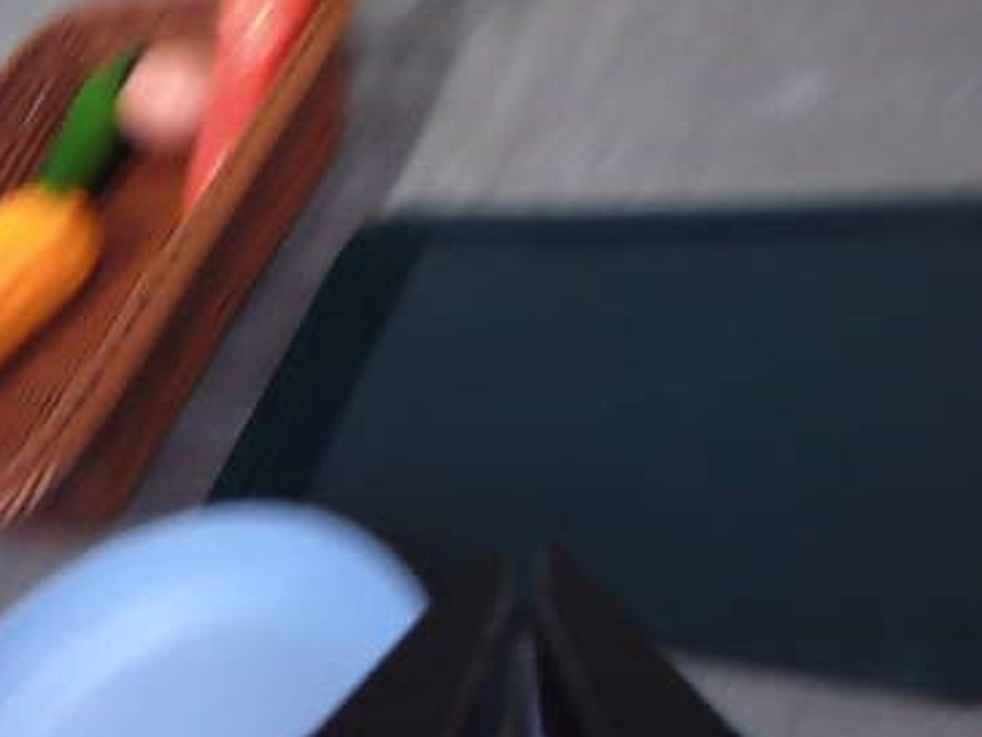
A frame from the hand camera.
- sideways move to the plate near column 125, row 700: left: 123 millimeters
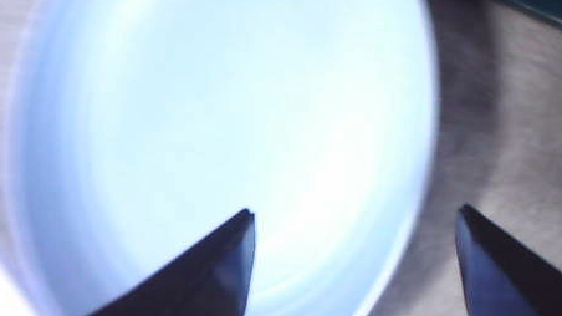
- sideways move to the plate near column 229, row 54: left: 53 millimeters
